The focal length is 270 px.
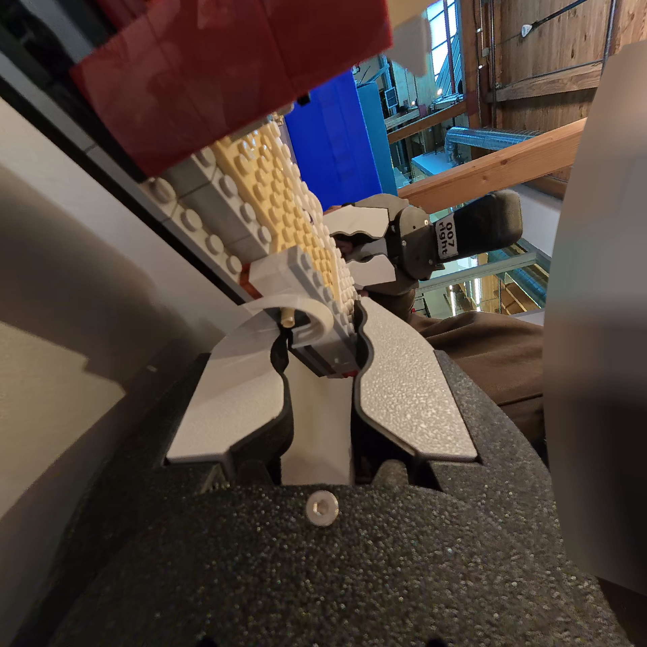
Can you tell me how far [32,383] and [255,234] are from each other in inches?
2.78

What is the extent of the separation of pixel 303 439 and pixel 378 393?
0.149 meters

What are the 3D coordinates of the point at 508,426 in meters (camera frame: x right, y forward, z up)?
(0.047, 0.069, -0.026)

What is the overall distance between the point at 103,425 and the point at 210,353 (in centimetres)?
3.8

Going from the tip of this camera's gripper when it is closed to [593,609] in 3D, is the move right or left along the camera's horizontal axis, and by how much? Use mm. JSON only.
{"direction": "right", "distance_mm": 42}

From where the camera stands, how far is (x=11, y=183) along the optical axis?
7.8 centimetres

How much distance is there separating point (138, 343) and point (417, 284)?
250 mm

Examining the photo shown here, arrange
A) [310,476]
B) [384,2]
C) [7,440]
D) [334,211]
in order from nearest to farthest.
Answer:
[384,2]
[7,440]
[310,476]
[334,211]

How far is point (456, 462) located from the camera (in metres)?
0.061

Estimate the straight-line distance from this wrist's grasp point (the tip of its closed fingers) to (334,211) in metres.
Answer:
0.119

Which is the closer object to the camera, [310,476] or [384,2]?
[384,2]

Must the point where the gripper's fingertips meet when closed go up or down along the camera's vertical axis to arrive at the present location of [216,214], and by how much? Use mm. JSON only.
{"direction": "up", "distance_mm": 17}

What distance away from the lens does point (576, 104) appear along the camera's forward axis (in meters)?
3.106

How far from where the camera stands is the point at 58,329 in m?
0.080

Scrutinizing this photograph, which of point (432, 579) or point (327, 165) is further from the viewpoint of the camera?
point (327, 165)

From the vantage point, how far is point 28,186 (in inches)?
3.19

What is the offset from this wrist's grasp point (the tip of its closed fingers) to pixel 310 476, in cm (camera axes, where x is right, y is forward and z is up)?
(-0.9, 6.1, -12.5)

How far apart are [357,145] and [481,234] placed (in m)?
0.226

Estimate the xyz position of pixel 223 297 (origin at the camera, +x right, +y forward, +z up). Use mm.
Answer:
(-58, 157, 15)

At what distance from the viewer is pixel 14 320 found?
0.071 meters

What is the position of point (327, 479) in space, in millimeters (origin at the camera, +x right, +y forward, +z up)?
(4, 230, -132)

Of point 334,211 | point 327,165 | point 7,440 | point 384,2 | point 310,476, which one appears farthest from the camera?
point 327,165

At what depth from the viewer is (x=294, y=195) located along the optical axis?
0.104m

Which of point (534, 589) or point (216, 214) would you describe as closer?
point (534, 589)

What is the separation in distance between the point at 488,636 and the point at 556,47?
5.462m

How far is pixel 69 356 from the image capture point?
3.18 inches

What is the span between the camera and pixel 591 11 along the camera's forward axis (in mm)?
2753
